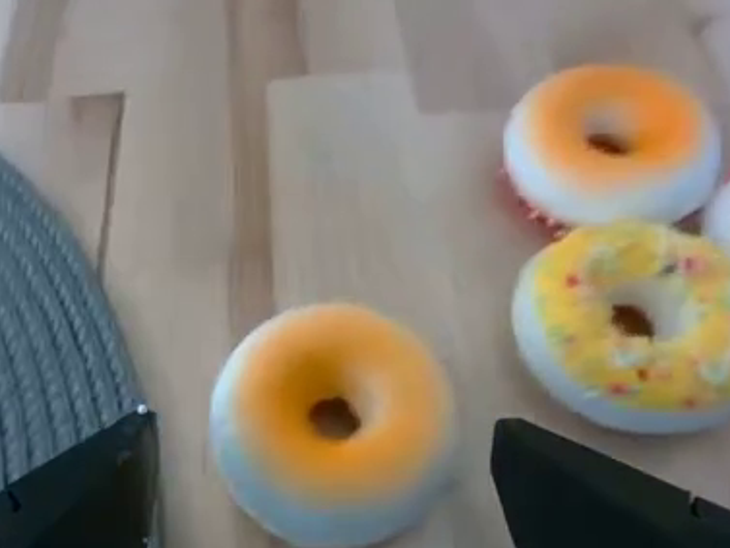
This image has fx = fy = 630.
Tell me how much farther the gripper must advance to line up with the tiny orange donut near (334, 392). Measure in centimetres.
2 centimetres.

